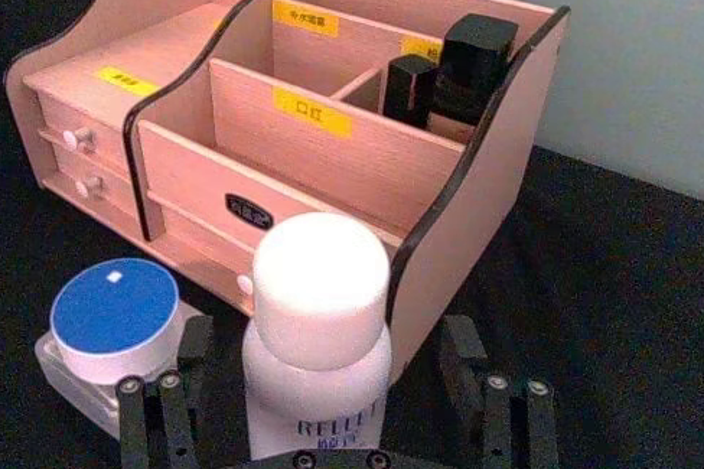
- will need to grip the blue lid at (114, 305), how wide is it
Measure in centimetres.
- 5.3 centimeters.
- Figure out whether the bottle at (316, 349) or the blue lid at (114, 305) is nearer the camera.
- The bottle.
